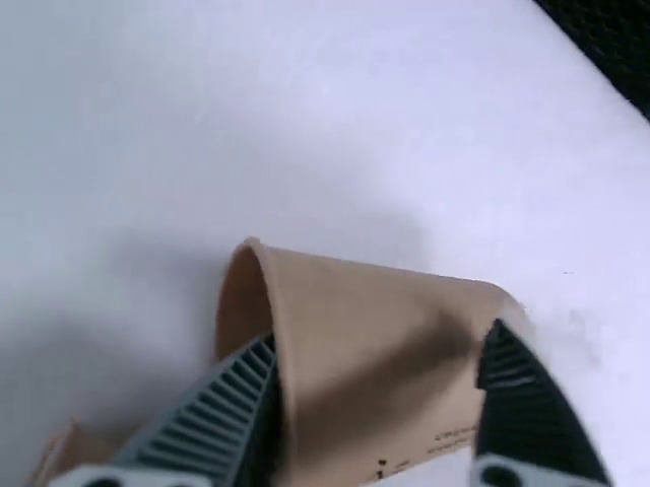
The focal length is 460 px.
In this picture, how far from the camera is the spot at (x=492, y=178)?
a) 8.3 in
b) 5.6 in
a)
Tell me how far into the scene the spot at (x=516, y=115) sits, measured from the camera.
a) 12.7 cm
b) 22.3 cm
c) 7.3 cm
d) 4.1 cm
b)
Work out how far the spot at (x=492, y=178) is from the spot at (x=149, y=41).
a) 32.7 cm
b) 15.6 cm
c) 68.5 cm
b)
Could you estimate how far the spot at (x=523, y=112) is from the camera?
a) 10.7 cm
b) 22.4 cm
b)
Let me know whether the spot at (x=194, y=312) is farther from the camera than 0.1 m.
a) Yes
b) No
a)
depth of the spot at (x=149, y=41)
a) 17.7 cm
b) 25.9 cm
a)
